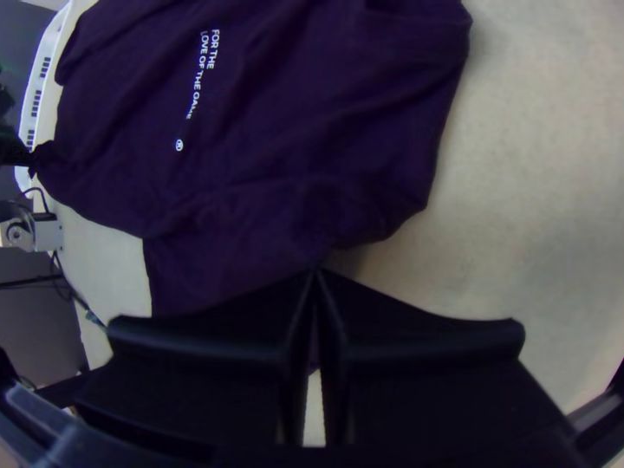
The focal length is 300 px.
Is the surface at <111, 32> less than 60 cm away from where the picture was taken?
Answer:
Yes
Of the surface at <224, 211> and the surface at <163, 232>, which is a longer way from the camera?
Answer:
The surface at <163, 232>
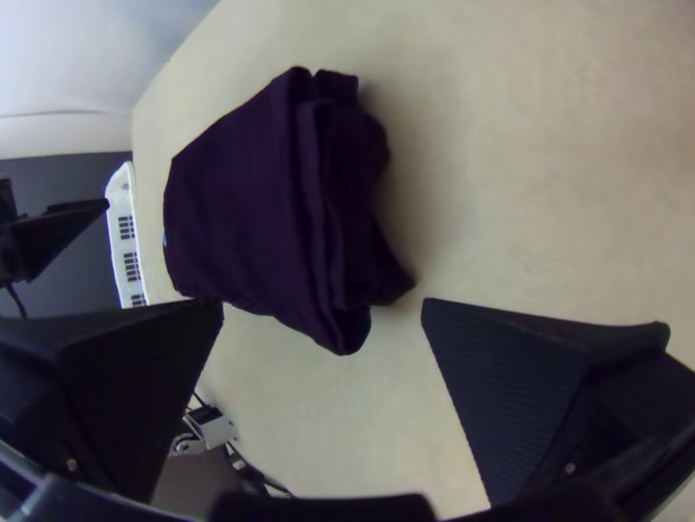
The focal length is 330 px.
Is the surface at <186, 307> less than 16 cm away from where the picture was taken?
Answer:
Yes
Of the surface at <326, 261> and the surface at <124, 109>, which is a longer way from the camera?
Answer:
The surface at <124, 109>
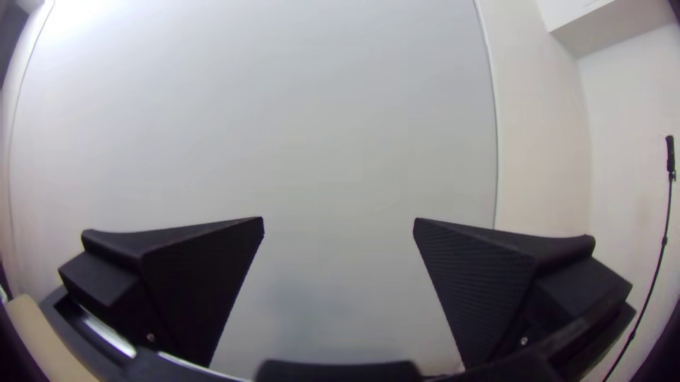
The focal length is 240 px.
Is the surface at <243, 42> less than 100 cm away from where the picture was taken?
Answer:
Yes
